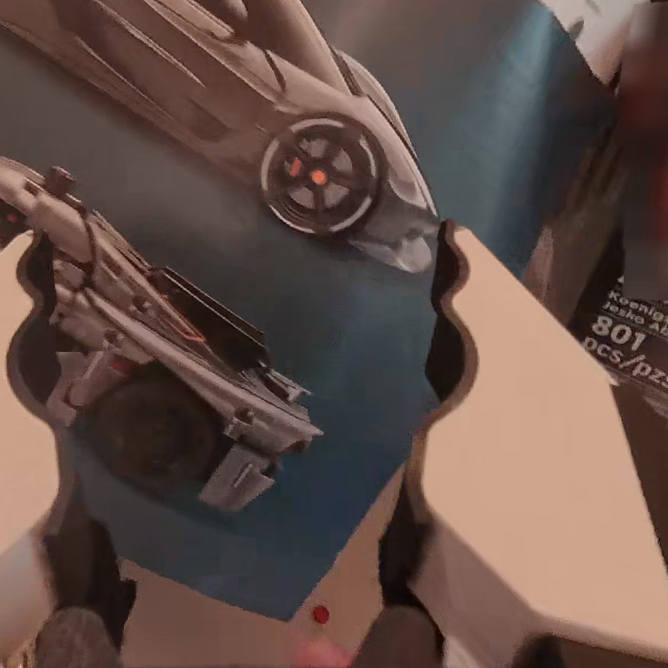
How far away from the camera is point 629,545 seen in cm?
7.5

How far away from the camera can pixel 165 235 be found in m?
0.162

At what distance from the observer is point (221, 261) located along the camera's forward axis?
16.4cm

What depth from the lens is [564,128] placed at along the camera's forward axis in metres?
0.178

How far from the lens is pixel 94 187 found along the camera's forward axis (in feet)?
0.526

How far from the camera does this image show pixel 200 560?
0.640 feet

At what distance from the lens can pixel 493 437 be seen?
85mm
